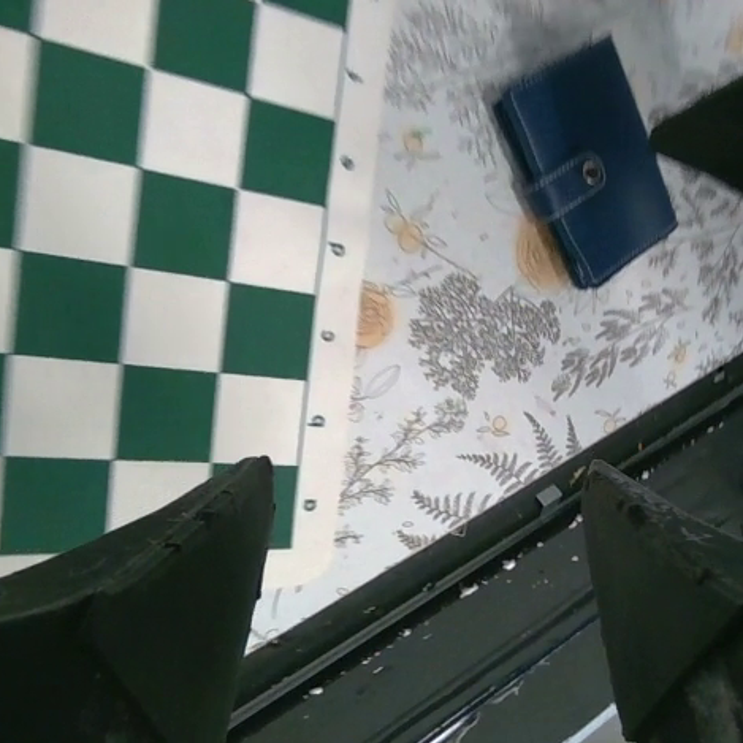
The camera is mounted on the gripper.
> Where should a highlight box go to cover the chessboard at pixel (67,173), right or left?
left
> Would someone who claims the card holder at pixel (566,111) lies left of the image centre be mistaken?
yes
